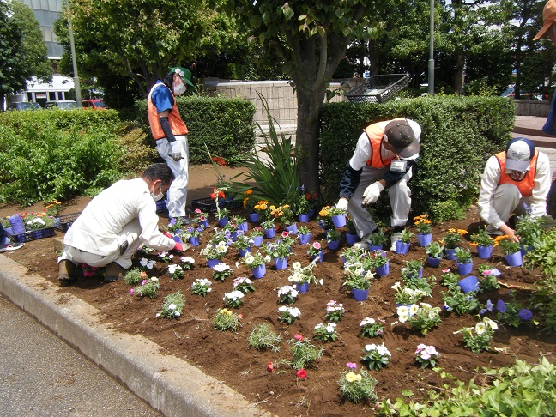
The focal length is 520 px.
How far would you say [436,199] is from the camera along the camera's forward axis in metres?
5.29

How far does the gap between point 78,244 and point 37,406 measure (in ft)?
5.25

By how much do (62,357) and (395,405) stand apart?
99.0 inches

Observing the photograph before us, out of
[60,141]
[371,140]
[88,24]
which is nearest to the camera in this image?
[371,140]

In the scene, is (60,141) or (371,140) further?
(60,141)

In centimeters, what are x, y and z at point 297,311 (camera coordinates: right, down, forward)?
(13, 68, 346)

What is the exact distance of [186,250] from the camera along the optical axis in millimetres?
5223

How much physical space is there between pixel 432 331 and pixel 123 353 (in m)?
1.95

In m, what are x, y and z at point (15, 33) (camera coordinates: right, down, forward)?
(-10.85, -7.26, 21.44)

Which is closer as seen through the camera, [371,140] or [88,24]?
[371,140]

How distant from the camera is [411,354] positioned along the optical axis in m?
2.96

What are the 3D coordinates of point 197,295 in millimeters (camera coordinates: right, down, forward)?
(-635, 689, 4098)

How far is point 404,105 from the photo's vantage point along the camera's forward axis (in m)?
5.08

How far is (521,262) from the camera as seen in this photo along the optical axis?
4125 mm

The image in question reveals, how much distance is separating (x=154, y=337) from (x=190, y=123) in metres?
7.40

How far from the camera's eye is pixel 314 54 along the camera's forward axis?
19.7 feet

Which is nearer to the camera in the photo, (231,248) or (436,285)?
(436,285)

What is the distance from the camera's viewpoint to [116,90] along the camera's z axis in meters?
18.5

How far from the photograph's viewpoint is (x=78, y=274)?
15.8 feet

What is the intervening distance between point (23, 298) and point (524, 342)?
13.2 ft

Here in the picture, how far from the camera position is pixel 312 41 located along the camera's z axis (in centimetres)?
591

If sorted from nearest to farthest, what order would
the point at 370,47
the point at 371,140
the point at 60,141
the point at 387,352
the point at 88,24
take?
the point at 387,352
the point at 371,140
the point at 60,141
the point at 88,24
the point at 370,47

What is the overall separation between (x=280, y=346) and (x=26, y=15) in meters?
52.8
